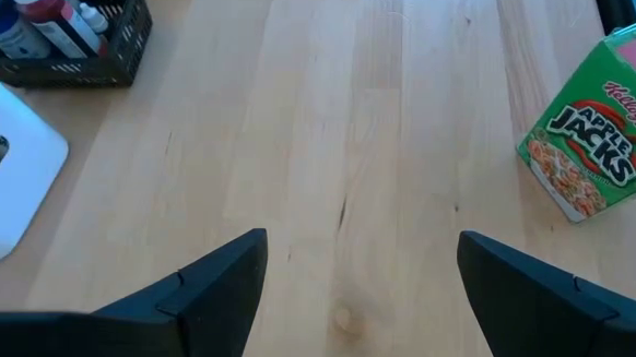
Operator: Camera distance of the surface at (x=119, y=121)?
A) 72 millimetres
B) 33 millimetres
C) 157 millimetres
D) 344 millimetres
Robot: D)
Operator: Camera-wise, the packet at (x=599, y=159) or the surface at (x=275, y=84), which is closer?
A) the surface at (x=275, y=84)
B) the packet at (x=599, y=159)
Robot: B)
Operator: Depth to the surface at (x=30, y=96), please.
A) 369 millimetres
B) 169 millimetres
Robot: A)
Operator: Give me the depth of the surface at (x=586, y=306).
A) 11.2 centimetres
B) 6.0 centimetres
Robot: B)
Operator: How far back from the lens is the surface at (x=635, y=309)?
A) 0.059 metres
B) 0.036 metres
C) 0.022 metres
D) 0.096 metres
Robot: A)
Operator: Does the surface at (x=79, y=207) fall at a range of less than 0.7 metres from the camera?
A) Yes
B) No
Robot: A)
